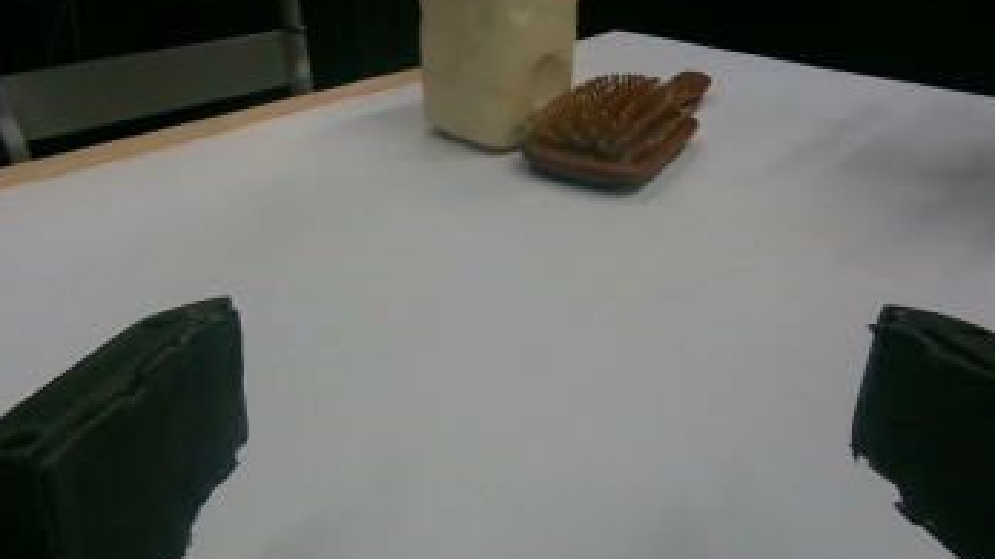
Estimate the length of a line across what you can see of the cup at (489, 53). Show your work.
Real size ≈ 9.6 cm
Edge pixels: (422, 53), (572, 53)
Size in pixels = 572 - 422 = 150 px
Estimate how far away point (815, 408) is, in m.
0.22
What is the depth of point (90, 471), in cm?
6.0
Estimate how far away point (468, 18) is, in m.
0.36
